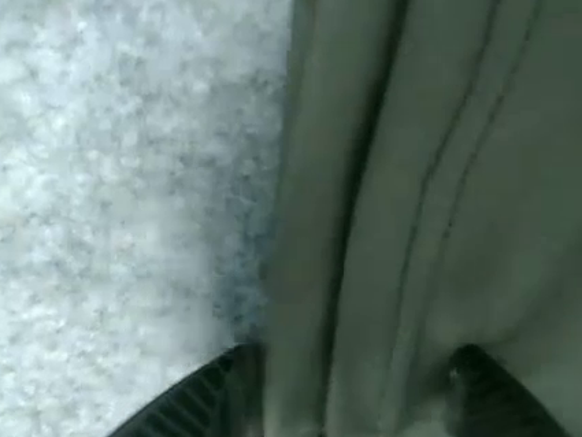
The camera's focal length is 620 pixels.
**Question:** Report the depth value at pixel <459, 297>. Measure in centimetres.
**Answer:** 11.4 cm.

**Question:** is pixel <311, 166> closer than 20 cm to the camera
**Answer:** Yes.

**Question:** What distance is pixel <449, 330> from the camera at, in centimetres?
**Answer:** 11.6 cm.

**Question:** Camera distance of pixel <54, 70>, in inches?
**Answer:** 3.8 in.

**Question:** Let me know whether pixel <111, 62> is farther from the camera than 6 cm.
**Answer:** Yes.

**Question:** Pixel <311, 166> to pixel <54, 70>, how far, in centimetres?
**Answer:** 4.2 cm.

